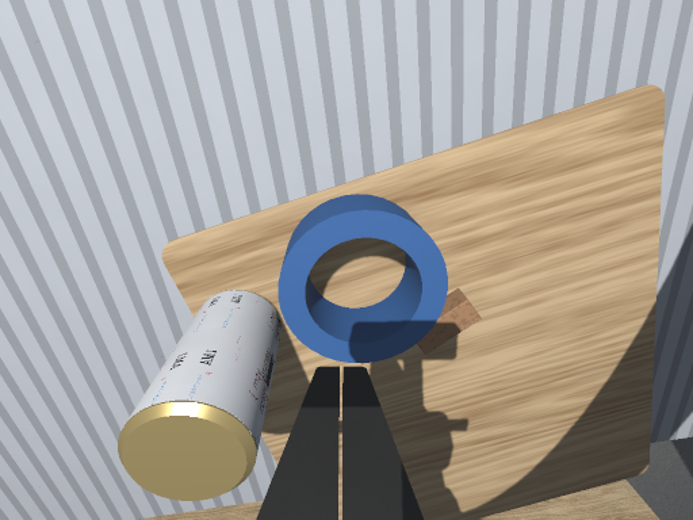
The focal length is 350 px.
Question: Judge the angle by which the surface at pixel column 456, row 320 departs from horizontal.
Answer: roughly 0°

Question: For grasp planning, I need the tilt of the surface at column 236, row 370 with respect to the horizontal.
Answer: roughly 90°

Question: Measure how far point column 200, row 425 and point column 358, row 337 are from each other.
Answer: roughly 11.4 centimetres

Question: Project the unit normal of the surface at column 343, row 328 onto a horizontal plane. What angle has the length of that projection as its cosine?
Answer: roughly 0°

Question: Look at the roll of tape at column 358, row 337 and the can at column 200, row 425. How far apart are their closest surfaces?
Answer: roughly 1.8 centimetres

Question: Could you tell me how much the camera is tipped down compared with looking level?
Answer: roughly 68°

